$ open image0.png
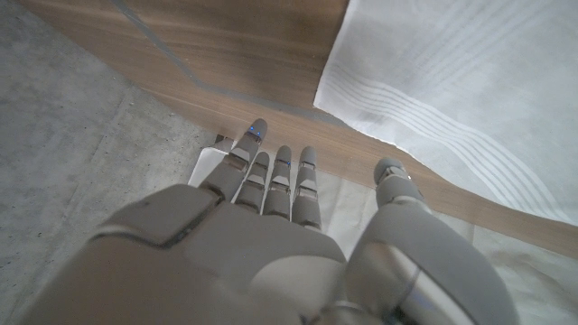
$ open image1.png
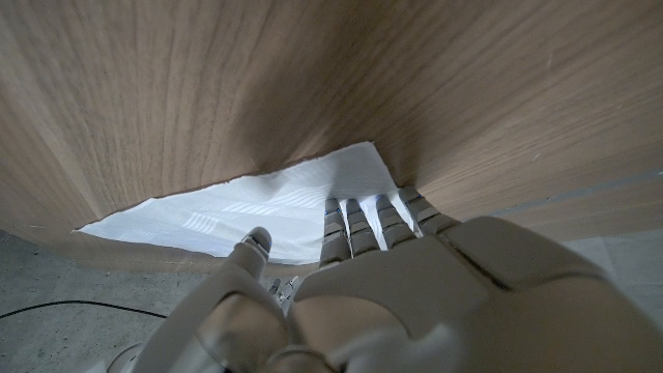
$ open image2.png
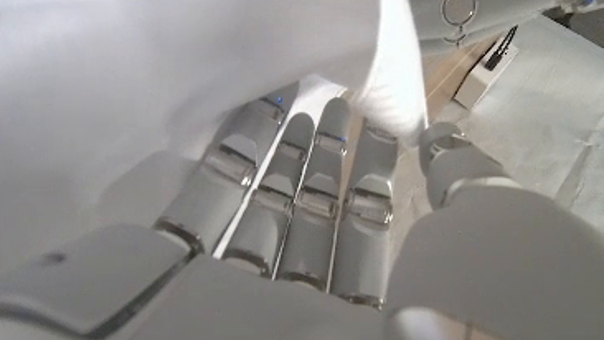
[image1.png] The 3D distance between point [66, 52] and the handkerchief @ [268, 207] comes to 15.4 centimetres.
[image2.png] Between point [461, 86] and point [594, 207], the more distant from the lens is point [461, 86].
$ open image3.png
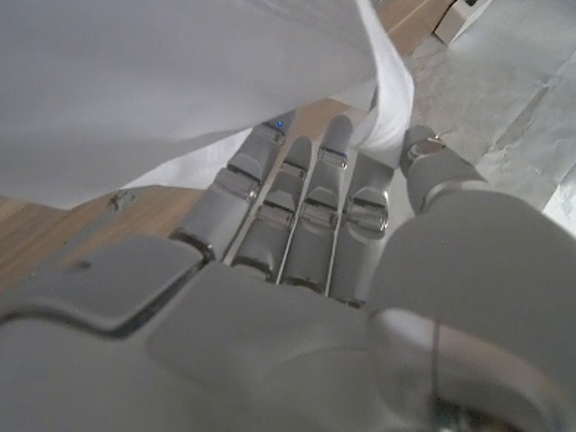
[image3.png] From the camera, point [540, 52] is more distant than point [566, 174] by 13.3 centimetres.
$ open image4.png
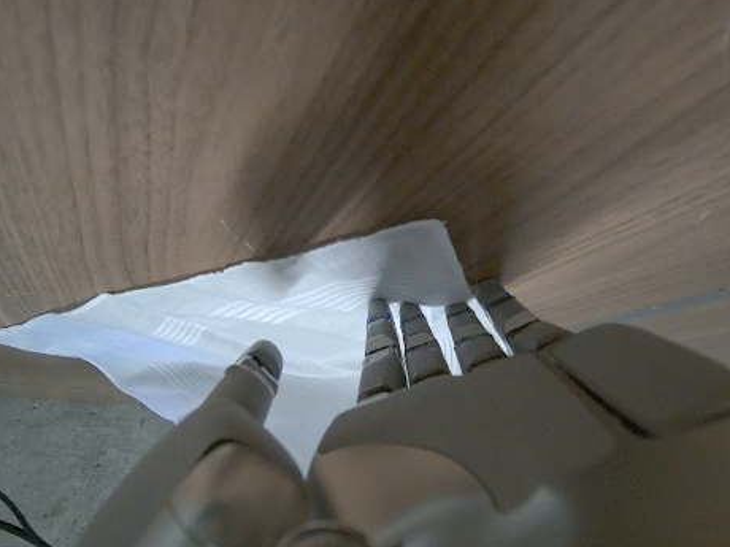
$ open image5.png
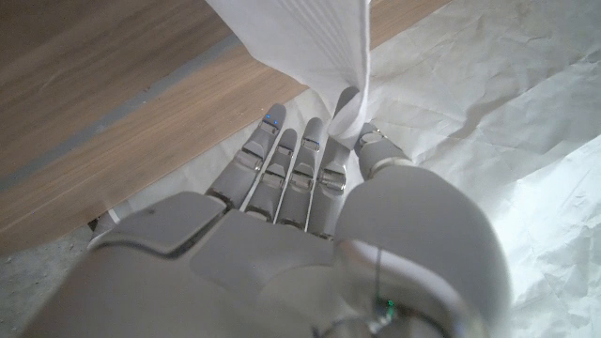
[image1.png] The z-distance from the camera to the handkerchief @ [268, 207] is 22.0 centimetres.
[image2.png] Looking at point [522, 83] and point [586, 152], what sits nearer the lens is point [586, 152].
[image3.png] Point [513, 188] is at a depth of 51.7 centimetres.
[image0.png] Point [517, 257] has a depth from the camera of 34.6 centimetres.
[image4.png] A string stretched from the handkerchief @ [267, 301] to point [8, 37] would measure 13.0 centimetres.
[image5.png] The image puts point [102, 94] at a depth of 19.0 centimetres.
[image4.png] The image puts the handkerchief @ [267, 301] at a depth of 19.1 centimetres.
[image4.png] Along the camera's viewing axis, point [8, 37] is 7.9 centimetres out.
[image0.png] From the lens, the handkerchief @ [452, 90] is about 11.4 centimetres away.
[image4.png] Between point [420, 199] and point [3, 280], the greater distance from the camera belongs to point [3, 280].
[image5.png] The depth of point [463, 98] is 43.8 centimetres.
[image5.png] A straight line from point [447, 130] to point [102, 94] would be 53.9 centimetres long.
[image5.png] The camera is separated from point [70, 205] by 35.0 centimetres.
